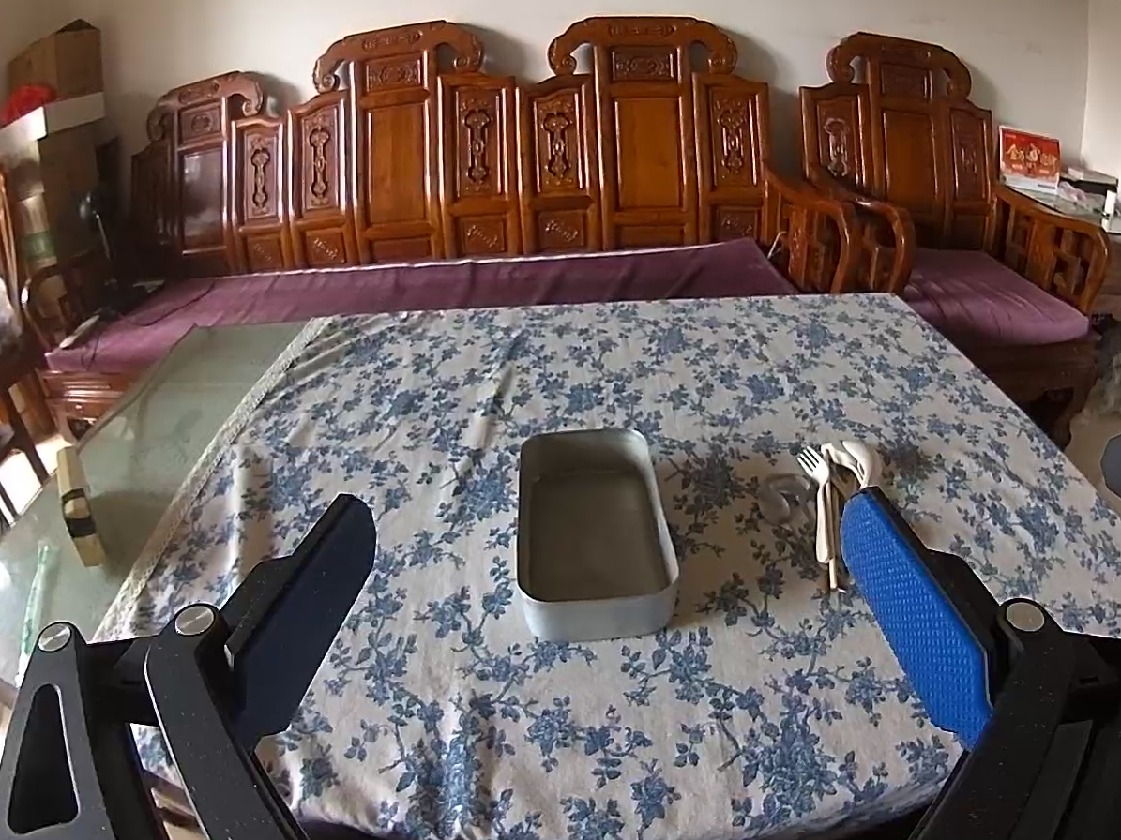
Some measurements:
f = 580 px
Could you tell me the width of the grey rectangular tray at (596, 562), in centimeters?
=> The real-world width of the grey rectangular tray at (596, 562) is close to 13.3 cm.
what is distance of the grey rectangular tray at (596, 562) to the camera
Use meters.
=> The camera is separated from the grey rectangular tray at (596, 562) by 0.471 m.
